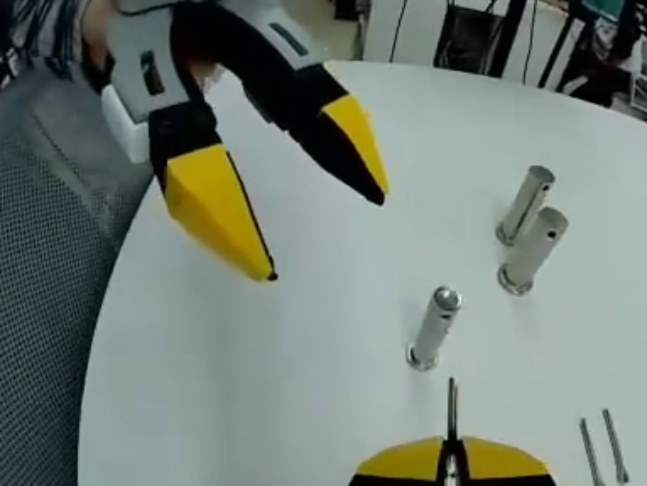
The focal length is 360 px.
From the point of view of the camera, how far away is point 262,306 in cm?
22.0

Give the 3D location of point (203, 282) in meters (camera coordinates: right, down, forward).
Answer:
(-0.083, 0.024, 0.233)

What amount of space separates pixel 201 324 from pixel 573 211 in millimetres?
322

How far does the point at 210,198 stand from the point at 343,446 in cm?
13.5

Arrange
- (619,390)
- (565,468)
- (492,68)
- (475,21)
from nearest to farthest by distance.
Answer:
(565,468) → (619,390) → (492,68) → (475,21)

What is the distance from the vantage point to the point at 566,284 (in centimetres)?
21.9

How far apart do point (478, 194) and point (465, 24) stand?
7.577 ft

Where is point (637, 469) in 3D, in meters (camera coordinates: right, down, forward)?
(0.183, 0.142, 0.122)

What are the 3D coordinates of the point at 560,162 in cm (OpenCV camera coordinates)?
(25.1, -9.7, 32.5)

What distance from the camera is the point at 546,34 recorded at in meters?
1.416

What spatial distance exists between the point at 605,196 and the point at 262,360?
36.3 centimetres

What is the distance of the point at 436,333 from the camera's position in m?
0.158

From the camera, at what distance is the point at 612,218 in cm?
26.8

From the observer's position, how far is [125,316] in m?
0.218

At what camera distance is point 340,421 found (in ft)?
0.561

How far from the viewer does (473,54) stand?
82.18 inches

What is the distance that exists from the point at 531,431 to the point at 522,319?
3.00 inches

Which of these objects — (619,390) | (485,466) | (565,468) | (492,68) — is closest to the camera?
(485,466)

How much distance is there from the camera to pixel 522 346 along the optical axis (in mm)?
190

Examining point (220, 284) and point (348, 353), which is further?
point (220, 284)

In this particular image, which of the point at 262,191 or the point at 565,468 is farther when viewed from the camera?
the point at 262,191

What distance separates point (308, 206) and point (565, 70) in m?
2.275

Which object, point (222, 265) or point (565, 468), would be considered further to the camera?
point (222, 265)
